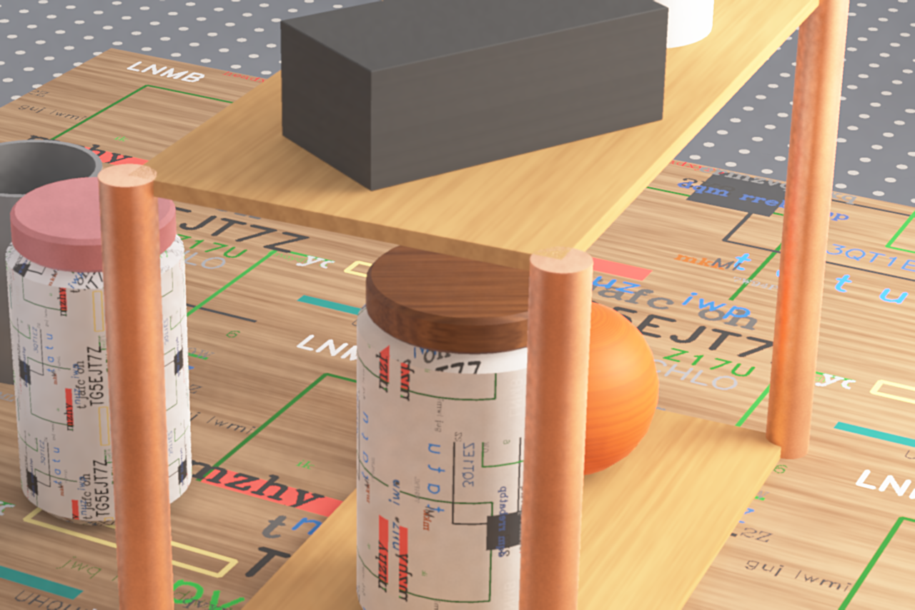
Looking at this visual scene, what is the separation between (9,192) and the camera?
1197mm

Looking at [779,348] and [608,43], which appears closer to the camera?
[608,43]

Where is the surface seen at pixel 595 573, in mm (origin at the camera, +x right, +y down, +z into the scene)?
(57, 111, 1020)

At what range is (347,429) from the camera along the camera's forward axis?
113.9 cm

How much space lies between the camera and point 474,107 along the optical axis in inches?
33.05

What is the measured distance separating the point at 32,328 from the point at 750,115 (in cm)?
242.4

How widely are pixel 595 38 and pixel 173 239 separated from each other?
0.246 meters

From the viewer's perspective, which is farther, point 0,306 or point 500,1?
point 0,306

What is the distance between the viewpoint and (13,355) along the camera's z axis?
1045 mm

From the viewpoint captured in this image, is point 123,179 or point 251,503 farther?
point 251,503

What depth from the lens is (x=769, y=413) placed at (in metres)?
1.119

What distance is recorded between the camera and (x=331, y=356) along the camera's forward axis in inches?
47.44

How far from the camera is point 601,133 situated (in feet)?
2.876

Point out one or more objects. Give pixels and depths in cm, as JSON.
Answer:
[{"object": "jar", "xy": [76, 351], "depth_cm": 101.6}]

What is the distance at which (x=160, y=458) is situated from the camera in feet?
2.883

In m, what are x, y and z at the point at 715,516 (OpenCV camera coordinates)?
(0.111, 0.091, 1.063)

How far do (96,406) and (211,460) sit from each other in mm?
97

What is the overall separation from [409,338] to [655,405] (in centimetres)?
20.0
